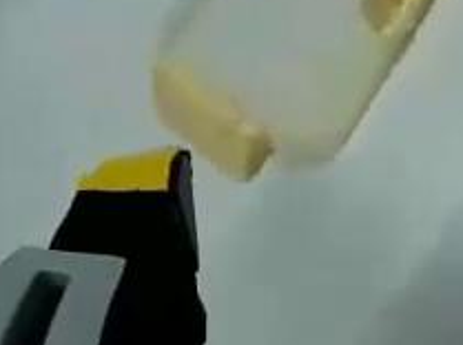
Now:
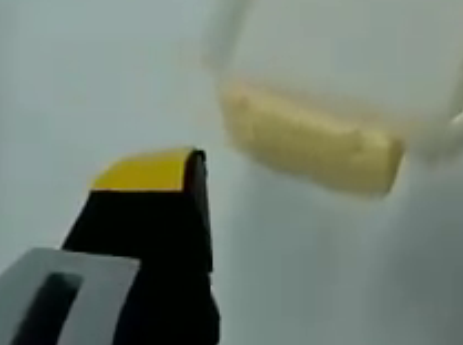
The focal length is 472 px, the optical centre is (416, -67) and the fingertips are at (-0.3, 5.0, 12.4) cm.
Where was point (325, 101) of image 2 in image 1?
[225, 94]
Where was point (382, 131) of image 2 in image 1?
[254, 125]
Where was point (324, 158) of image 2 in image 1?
[210, 135]
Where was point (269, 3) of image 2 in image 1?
[215, 11]
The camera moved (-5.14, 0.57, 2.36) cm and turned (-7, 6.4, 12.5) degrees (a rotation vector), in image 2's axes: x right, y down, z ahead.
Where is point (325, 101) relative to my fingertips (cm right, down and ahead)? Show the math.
In image 1: (225, 94)
Lens distortion: too large to triangulate
Depth: about 15.2 cm
Right of the camera: about -3.1 cm
Down from the camera: about 5.8 cm
Offset = (right, down, depth) - fingertips = (-3.1, 5.8, 15.2) - (-0.3, 5.0, 12.4) = (-2.8, 0.8, 2.8) cm
Between the fingers? no
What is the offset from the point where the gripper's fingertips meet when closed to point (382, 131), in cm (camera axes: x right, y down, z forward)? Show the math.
In image 1: (254, 125)
Lens distortion: too large to triangulate
Depth: about 13.7 cm
Right of the camera: about -1.1 cm
Down from the camera: about 6.2 cm
Offset = (right, down, depth) - fingertips = (-1.1, 6.2, 13.7) - (-0.3, 5.0, 12.4) = (-0.8, 1.2, 1.3) cm
Between the fingers? maybe
